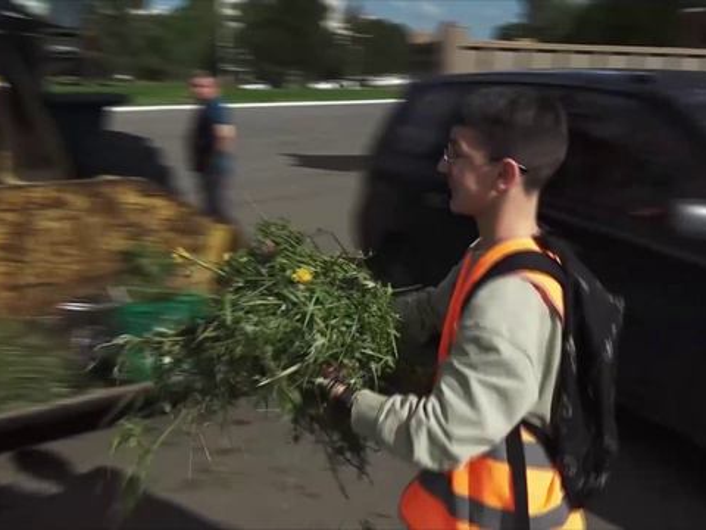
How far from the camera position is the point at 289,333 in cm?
200

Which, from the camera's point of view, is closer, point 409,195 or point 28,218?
point 28,218

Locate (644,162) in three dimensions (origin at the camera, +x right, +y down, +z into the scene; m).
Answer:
(1.28, -0.45, 4.53)

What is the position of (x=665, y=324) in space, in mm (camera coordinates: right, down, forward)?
(1293, 247, 4266)

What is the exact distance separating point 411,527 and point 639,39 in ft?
114

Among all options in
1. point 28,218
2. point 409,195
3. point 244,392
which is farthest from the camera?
point 409,195

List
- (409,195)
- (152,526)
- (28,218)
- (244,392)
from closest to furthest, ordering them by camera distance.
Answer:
(244,392), (152,526), (28,218), (409,195)

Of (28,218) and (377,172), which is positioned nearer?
(28,218)

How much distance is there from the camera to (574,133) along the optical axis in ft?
16.2

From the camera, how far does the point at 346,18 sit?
50.0 m

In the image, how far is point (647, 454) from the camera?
4.80 metres

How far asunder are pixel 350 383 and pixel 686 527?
2620 millimetres

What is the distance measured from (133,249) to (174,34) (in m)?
37.4

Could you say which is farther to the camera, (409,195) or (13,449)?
(409,195)

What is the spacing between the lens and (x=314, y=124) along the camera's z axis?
25544 millimetres

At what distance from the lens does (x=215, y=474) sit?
4461mm

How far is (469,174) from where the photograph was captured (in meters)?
1.85

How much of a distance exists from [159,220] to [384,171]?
1.57 meters

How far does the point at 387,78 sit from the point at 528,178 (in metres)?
52.2

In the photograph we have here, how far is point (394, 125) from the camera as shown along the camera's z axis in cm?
636

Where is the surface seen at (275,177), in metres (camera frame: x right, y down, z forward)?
(-1.18, -1.33, 15.47)

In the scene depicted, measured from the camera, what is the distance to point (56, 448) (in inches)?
183

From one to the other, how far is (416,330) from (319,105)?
29.7 m
